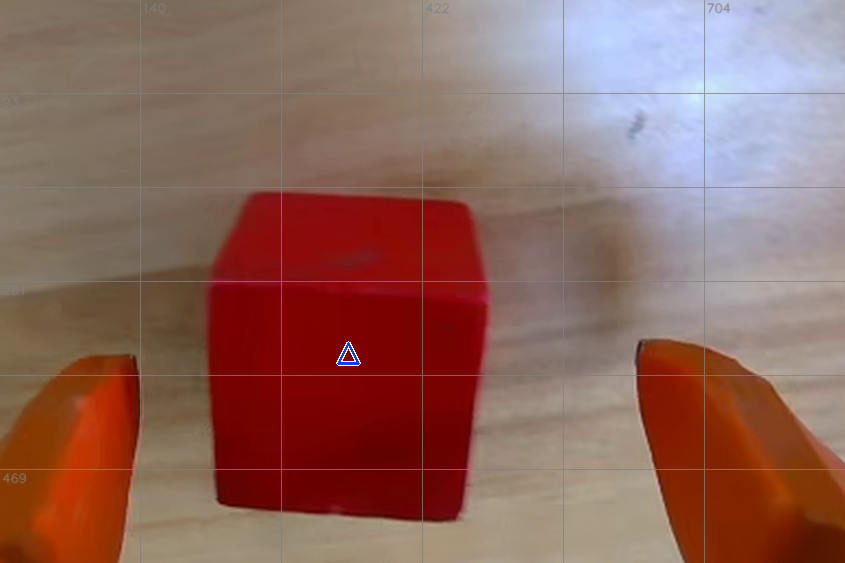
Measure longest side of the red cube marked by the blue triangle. 2.1 in
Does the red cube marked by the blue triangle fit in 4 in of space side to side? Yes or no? yes
